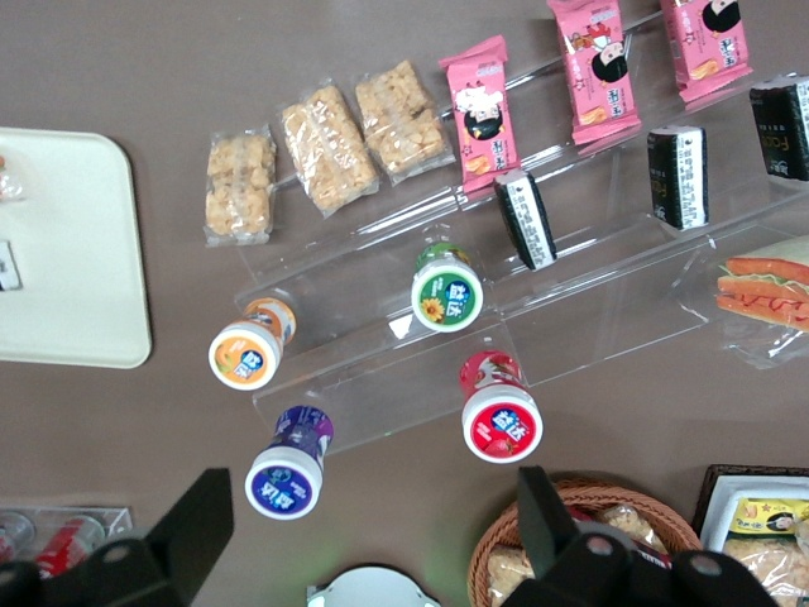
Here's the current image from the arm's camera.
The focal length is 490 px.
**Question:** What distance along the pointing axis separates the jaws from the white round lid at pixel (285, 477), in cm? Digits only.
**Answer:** 18.6

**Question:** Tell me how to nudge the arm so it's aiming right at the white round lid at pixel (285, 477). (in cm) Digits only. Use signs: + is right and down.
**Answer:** [-8.2, 9.7]

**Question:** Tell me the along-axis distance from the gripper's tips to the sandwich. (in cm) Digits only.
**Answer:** 19.9

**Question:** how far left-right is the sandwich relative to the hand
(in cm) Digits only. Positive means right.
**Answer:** 26.3

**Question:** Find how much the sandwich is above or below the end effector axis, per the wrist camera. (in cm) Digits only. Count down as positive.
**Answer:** -4.2

